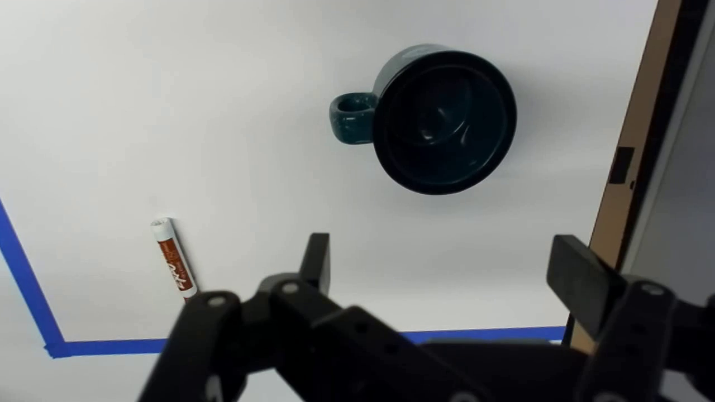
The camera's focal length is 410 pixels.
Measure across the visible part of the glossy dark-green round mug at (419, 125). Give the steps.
Actual size ≈ 10.2 cm
Endpoints: (386, 173), (472, 54)
Size in pixels = √((472 − 386)² + (173 − 54)²) = 147 px
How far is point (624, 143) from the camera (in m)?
0.393
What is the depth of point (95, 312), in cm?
47.6
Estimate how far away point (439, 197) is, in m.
0.416
